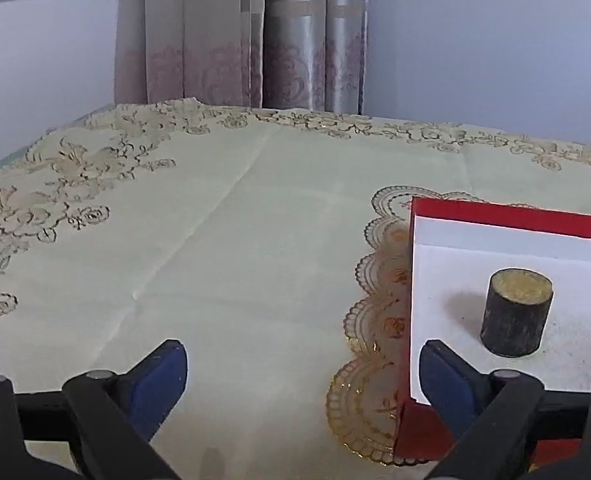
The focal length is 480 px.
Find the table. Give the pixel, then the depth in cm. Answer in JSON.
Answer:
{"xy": [179, 255], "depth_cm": 31.0}

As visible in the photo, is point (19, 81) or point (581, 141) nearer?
point (19, 81)

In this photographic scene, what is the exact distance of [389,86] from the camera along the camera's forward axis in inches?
49.87

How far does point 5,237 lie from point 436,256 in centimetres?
31.2

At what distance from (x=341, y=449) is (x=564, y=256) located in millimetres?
223

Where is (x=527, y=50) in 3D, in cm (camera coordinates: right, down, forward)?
(55.6, -45.3, 101.0)

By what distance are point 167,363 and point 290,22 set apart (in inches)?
33.36

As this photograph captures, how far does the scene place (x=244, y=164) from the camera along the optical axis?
45.2 centimetres

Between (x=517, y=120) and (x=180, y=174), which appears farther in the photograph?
(x=517, y=120)

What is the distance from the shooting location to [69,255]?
0.303 m

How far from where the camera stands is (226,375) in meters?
0.221

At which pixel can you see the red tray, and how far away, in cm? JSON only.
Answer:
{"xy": [567, 223], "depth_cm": 30.2}

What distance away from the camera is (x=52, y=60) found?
0.757 meters

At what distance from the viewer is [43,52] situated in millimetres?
737

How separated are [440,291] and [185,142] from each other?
32.5 centimetres

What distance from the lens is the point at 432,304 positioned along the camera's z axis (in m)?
0.267

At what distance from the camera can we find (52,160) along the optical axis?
46.4 cm

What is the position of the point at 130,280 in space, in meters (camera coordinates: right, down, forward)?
(-0.100, 0.025, 0.283)

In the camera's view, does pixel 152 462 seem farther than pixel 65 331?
No
